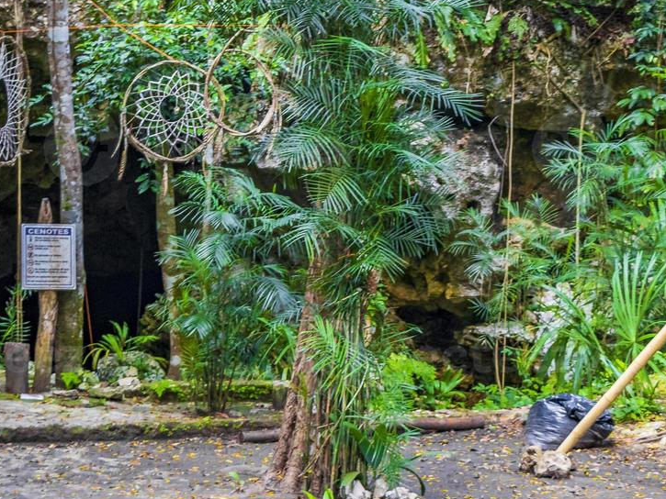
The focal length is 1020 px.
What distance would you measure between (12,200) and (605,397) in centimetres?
734

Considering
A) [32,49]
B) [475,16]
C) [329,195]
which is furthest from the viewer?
[32,49]

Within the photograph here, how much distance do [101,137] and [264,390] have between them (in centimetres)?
353

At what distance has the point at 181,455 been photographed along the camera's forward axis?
605cm

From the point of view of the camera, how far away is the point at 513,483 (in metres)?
5.40

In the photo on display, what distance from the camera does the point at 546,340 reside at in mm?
7332

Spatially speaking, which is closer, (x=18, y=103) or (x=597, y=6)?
(x=18, y=103)

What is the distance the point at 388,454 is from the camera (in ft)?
15.1

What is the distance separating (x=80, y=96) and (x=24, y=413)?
315 cm

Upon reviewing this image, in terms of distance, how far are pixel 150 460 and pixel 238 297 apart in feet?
3.62

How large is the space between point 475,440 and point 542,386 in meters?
1.36

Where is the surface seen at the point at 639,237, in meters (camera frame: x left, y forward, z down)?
(-2.31, 7.60, -0.09)

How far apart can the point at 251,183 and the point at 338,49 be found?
2.24 metres

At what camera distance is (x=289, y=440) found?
4.84 metres

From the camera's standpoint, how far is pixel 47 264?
735 centimetres

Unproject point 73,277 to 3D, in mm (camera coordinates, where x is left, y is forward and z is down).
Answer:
(1832, 7392, 191)

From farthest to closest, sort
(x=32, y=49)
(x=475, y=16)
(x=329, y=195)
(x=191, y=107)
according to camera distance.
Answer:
(x=32, y=49), (x=191, y=107), (x=475, y=16), (x=329, y=195)

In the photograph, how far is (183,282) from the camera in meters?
6.92

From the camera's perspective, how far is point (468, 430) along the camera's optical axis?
678 cm

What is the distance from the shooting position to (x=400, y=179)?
4507 millimetres

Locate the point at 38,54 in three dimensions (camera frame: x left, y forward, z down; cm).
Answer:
(255, 894, -170)

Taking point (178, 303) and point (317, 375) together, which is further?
point (178, 303)

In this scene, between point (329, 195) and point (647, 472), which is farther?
point (647, 472)
